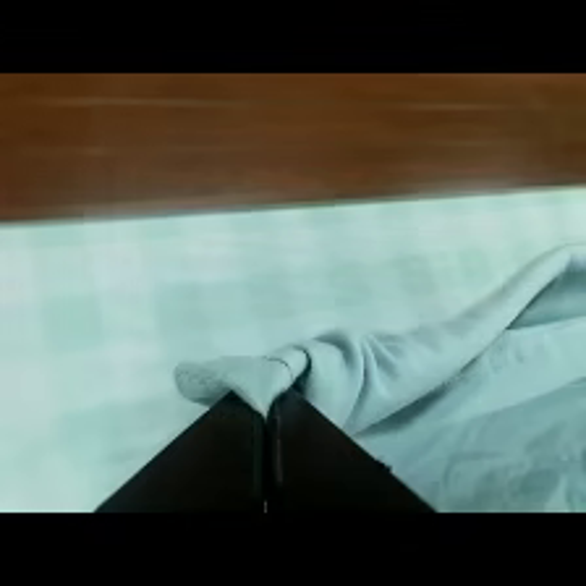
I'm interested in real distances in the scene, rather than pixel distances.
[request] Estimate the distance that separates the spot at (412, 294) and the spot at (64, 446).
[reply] 328 millimeters
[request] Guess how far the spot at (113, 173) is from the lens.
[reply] 483 millimeters
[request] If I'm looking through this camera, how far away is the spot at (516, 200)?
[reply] 686 millimeters
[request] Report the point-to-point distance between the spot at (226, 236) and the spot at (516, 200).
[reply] 356 millimeters
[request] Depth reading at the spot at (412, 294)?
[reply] 575 millimeters
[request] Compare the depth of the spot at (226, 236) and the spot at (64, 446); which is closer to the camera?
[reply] the spot at (64, 446)
